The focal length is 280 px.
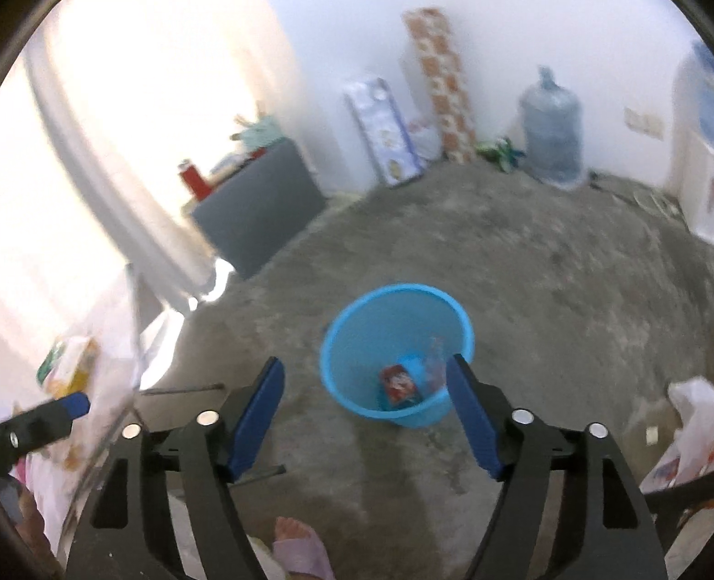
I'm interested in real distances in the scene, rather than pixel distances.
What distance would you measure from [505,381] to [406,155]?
1.02 meters

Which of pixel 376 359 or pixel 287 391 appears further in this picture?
pixel 287 391

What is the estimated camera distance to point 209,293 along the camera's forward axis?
1212 millimetres

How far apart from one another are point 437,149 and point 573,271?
0.91m

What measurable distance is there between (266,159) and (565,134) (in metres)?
1.18

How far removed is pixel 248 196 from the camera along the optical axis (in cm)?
105.1

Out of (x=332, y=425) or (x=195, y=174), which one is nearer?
(x=332, y=425)

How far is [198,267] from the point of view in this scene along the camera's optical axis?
1.14m

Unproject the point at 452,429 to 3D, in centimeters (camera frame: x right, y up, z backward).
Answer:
(19.6, -29.1, -51.7)

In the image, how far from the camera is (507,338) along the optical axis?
1.969 feet

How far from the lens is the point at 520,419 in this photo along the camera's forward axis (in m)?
0.06

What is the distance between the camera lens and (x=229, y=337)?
976 millimetres

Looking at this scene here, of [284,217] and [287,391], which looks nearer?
[287,391]

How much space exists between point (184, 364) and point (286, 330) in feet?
1.68

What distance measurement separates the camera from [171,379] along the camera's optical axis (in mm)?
943

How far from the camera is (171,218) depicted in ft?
3.46

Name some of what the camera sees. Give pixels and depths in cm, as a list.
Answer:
- floor [563,310]: 57.5 cm

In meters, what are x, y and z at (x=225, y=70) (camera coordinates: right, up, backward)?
(-0.655, 1.075, -0.970)
